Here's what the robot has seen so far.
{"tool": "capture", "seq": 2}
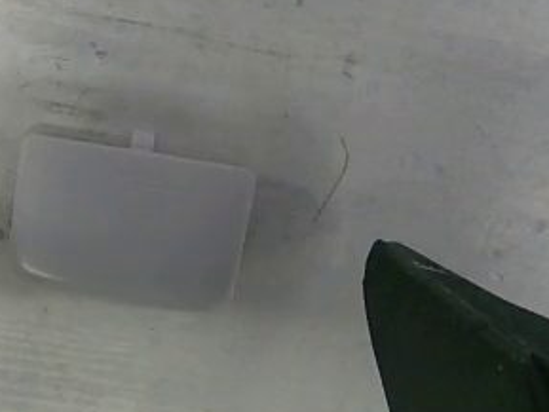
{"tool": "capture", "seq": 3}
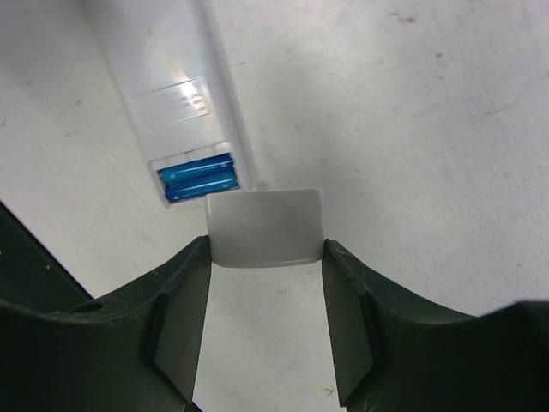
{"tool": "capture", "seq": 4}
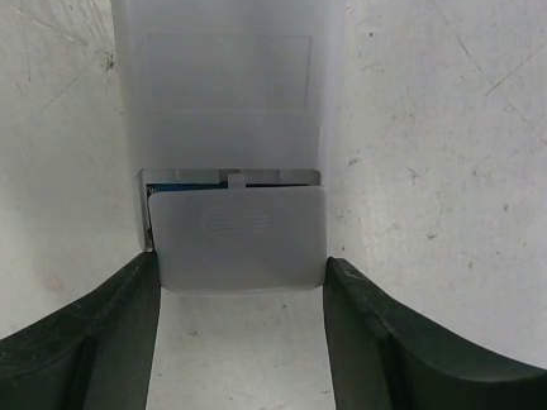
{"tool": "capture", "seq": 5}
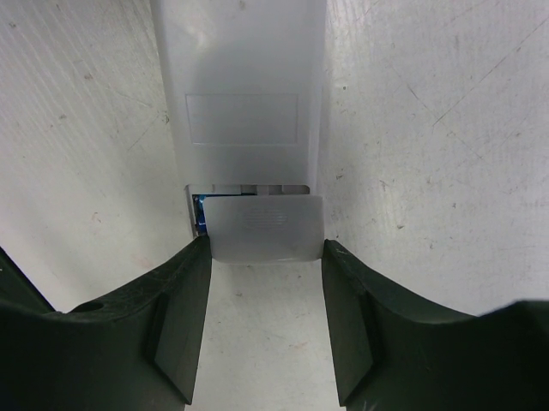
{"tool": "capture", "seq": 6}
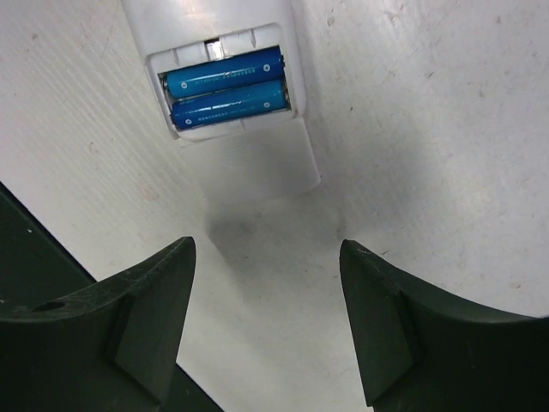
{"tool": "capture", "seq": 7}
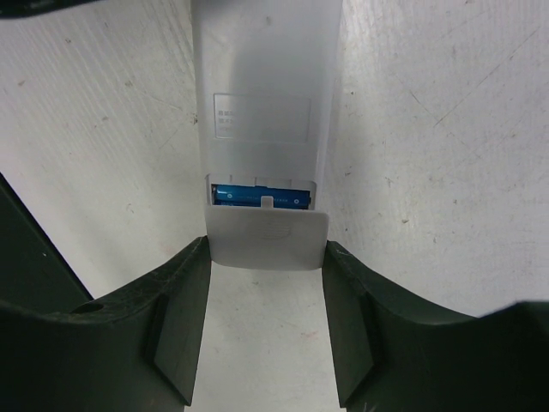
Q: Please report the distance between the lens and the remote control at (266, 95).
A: Roughly 5.1in.
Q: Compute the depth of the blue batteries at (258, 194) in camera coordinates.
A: Maybe 6.0in.
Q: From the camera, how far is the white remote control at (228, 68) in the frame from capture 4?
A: Maybe 4.6in.
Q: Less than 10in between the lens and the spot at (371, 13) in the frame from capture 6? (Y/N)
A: Y
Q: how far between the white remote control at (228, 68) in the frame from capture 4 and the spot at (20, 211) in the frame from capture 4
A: About 3.3in apart.
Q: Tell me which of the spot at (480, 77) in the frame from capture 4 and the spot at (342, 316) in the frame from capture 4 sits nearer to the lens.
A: The nearer one is the spot at (342, 316) in the frame from capture 4.
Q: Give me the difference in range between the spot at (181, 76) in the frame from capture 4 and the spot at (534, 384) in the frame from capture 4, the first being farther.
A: Something like 2.9in.
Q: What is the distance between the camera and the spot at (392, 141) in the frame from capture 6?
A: Approximately 5.2in.
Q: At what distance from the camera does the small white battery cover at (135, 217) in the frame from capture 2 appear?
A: Maybe 6.3in.
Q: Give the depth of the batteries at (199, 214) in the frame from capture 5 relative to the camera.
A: About 5.5in from the camera.
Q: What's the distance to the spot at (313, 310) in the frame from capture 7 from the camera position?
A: The depth is 8.0in.
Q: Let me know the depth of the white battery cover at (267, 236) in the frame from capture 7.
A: 5.5in or so.
